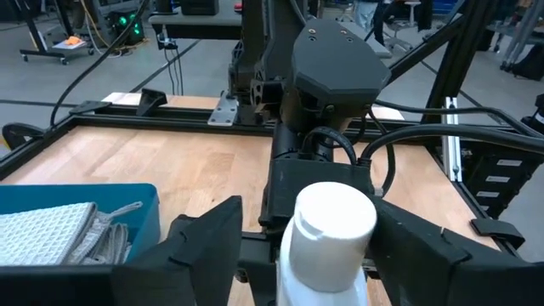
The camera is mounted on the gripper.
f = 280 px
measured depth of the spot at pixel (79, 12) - 3.72 m
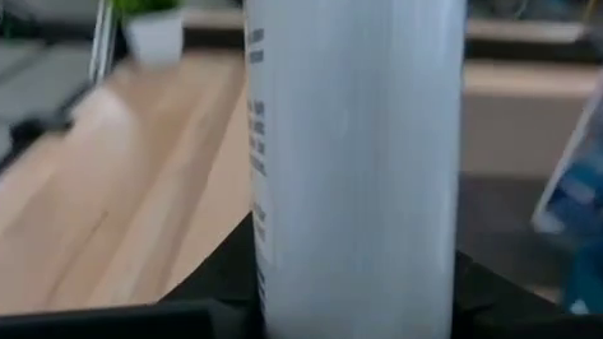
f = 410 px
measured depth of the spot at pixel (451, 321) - 0.06 m
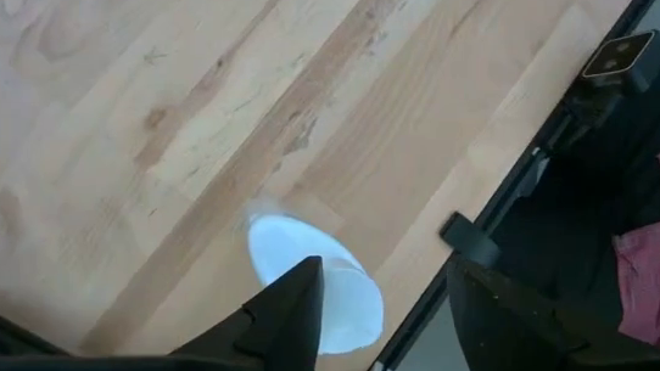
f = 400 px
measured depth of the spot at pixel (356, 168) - 0.31 m
